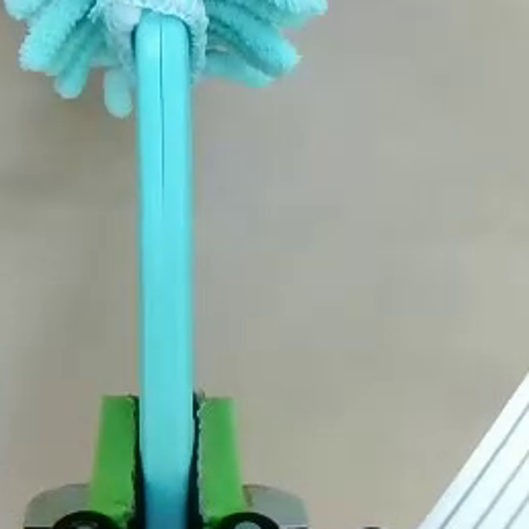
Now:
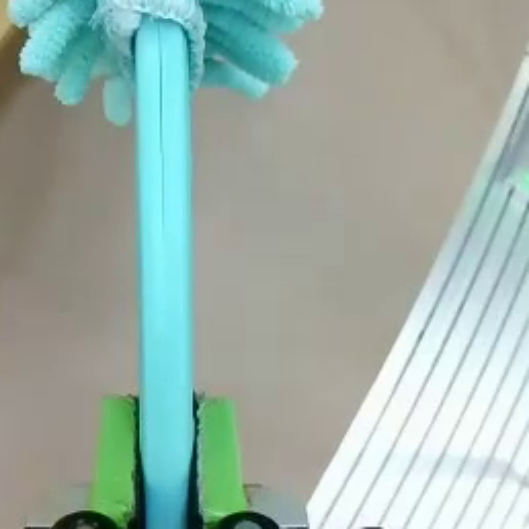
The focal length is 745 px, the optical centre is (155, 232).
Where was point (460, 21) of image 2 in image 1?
out of view
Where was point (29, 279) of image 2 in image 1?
[117, 117]
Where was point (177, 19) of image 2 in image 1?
moved
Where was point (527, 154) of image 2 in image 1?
out of view
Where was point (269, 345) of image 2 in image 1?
[449, 234]
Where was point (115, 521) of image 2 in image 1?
on the gripper
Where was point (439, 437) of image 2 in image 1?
out of view
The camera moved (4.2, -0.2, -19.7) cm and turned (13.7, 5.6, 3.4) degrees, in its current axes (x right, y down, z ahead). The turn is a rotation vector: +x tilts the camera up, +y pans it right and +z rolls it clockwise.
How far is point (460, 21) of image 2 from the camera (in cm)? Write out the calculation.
Match in image 1: out of view, so can't triangulate
Estimated depth ≈ 73.0 cm
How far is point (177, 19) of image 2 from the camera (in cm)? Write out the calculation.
Match in image 1: it moved, so can't triangulate
Estimated depth ≈ 12.1 cm
